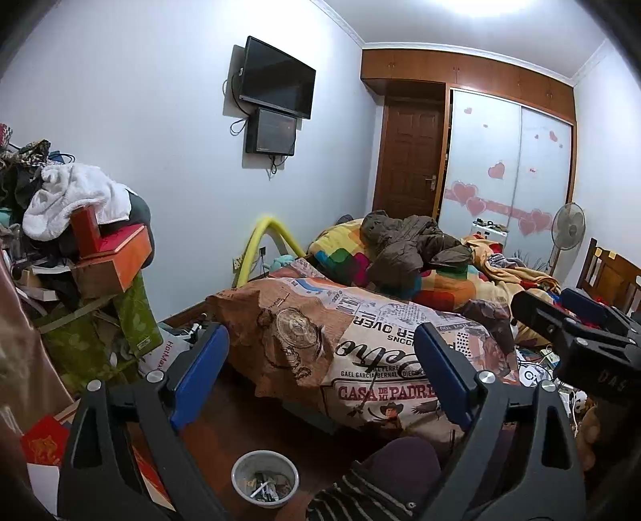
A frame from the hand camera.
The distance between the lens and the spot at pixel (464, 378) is 7.7 cm.
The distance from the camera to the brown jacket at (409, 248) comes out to 90.1 cm.
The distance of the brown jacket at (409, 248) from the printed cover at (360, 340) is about 43.0 cm.
